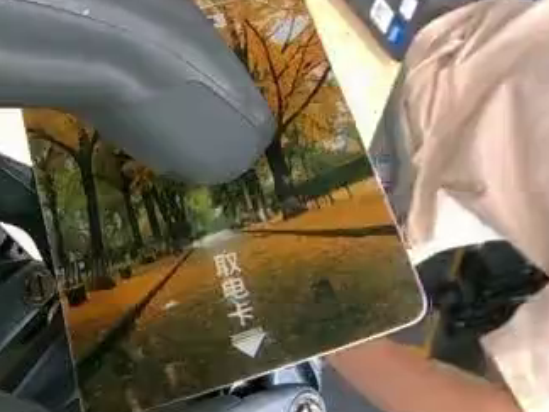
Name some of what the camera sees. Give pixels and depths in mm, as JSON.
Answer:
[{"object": "card", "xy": [248, 265], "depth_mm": 121}]

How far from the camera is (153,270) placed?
4.80 inches

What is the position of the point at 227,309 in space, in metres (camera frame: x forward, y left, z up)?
(0.120, 0.008, -0.017)

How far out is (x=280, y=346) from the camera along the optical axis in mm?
118

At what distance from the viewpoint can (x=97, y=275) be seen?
0.401 ft

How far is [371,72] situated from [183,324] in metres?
0.452

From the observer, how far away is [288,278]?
12.1 centimetres

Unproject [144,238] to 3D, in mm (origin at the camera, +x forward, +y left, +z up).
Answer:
(124, 22, -6)

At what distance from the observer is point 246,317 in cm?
11.9

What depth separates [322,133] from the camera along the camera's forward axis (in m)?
0.127

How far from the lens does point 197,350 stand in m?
0.118

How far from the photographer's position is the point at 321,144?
12.7cm
